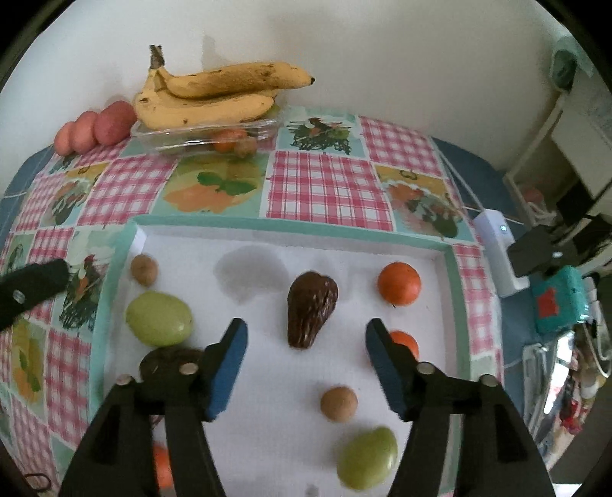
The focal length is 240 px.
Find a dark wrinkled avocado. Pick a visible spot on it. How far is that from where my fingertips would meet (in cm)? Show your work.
Where the fingertips would meet: at (306, 327), depth ≈ 12.9 cm
Dark wrinkled avocado: at (313, 292), depth ≈ 15.2 cm
Forward = object depth - fingertip depth = 15.2 - 12.9 = 2.3 cm
Right of the fingertips ≈ 0.4 cm
Down from the fingertips ≈ -1.7 cm
Total distance = sqrt(forward^2 + right^2 + down^2) = sqrt(2.3^2 + 0.4^2 + (-1.7)^2) = 2.9 cm
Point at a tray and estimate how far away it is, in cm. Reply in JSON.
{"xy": [272, 442], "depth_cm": 12.9}
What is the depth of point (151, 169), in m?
0.225
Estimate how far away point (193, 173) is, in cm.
22.5
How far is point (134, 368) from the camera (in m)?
0.135
